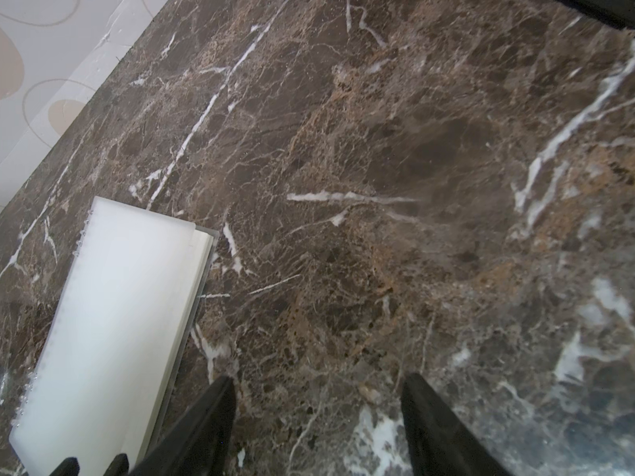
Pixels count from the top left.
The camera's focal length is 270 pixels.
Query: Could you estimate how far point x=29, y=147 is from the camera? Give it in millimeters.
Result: 367 mm
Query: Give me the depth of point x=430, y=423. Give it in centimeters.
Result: 7.3 cm
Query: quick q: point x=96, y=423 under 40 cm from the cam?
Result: yes
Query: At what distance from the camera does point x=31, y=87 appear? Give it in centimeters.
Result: 32.9 cm
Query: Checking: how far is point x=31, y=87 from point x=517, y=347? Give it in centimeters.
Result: 53.9 cm
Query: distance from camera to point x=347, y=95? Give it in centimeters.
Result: 18.3 cm
